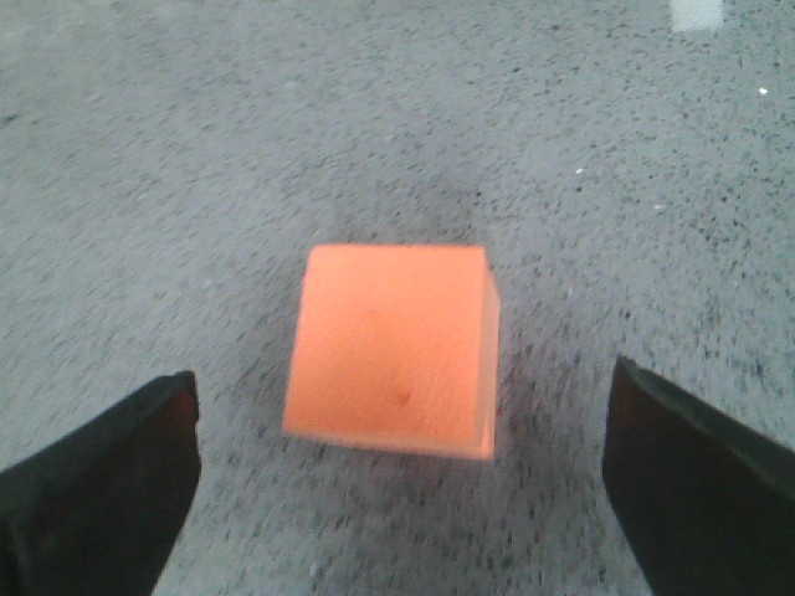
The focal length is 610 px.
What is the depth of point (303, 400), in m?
0.186
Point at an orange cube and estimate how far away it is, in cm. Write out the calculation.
Position in the image: (393, 373)
Edge pixels: (388, 448), (396, 246)
Size in the image = √((396 − 388)² + (448 − 246)²) = 202 px
Real size ≈ 6.2 cm
Distance = focal length × real size ÷ size in the image = 610 × 6.2 ÷ 202 = 18.7 cm
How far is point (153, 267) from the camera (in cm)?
29.3
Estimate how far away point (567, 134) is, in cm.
26.2
